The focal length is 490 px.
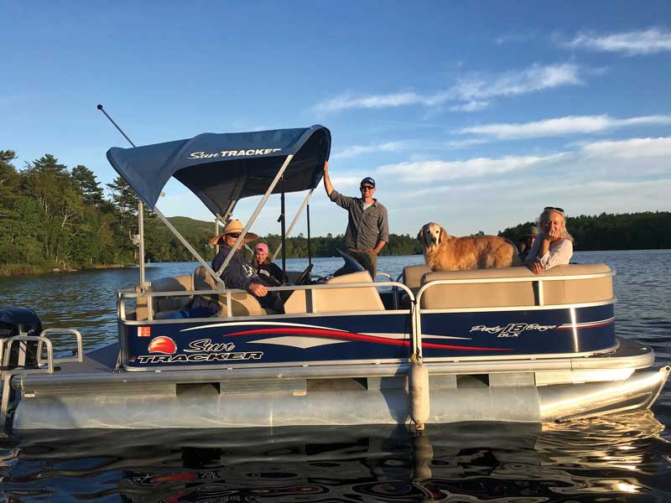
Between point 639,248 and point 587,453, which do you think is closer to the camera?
point 587,453

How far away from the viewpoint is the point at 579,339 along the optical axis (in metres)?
4.69

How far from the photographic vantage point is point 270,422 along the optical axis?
473cm

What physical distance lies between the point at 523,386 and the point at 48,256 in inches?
2557

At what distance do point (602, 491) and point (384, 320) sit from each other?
86.2 inches

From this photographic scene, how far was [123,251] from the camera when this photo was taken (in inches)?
2862

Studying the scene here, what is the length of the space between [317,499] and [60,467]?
2.43 metres

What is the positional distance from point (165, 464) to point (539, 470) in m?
3.23

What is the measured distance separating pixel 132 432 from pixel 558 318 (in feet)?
14.1

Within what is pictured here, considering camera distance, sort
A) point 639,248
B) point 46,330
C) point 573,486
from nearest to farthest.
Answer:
point 573,486 → point 46,330 → point 639,248

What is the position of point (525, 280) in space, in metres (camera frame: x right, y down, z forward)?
(1.80, 0.27, 4.62)

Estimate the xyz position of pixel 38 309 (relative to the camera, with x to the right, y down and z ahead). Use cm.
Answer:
(-1124, 220, 1842)

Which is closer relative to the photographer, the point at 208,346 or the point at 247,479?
the point at 247,479

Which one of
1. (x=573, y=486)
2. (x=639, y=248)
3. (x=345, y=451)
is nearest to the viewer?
(x=573, y=486)

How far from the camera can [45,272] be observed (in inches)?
2165

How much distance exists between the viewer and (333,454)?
14.5 ft

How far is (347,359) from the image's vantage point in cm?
477

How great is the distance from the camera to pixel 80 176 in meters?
76.8

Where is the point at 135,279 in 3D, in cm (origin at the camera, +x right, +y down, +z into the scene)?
(-1792, 252, 4366)

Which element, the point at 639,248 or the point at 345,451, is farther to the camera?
the point at 639,248

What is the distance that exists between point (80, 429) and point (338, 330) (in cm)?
274

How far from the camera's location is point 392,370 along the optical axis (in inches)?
184

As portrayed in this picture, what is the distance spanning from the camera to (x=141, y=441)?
15.6ft
